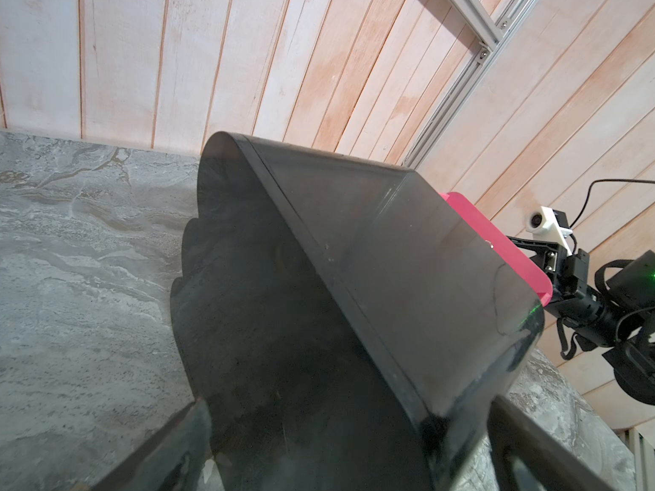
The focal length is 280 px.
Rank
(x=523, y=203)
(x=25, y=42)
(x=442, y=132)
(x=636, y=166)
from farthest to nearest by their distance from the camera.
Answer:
(x=442, y=132)
(x=523, y=203)
(x=636, y=166)
(x=25, y=42)

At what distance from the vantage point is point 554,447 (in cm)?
6.5

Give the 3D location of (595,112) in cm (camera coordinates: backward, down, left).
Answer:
(-52.7, -24.5, -52.9)

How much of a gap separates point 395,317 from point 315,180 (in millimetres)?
83

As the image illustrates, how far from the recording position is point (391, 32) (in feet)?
1.695

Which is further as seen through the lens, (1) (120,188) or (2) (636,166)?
(2) (636,166)

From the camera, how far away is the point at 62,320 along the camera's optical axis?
23.1 centimetres

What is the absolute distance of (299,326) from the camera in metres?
0.119

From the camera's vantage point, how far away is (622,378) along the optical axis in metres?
0.312

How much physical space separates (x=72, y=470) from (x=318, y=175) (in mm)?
221

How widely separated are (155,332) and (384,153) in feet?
2.096

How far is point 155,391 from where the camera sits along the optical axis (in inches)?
8.83

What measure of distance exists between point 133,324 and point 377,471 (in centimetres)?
23.7

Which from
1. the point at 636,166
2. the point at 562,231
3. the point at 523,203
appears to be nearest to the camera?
the point at 562,231

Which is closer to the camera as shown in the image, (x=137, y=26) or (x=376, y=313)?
(x=376, y=313)

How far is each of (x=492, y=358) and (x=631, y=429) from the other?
0.712 metres

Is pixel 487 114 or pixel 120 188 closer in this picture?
pixel 120 188

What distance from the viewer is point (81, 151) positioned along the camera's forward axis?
0.350 metres

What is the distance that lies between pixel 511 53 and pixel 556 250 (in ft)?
1.693

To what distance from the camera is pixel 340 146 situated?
641 millimetres

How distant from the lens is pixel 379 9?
0.479 metres

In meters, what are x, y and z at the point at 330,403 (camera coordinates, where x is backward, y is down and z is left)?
(-0.108, 0.056, -0.002)

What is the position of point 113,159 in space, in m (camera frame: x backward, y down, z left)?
(-0.365, -0.097, 0.256)
